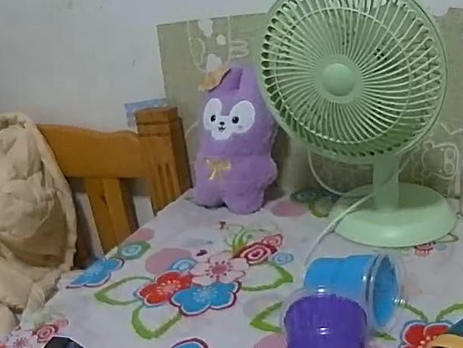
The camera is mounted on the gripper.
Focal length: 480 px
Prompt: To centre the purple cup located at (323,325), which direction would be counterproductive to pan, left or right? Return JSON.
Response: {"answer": "left"}

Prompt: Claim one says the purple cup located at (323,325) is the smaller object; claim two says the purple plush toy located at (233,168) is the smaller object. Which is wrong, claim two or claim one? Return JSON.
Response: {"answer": "claim two"}

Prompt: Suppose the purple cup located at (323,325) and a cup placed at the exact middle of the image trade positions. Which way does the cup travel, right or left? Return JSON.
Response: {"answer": "right"}

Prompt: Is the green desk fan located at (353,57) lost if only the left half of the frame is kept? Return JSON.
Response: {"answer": "yes"}

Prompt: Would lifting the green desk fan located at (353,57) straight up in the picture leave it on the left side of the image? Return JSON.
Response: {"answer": "no"}

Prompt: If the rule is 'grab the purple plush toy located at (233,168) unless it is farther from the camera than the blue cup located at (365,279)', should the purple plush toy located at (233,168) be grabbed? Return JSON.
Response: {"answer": "no"}

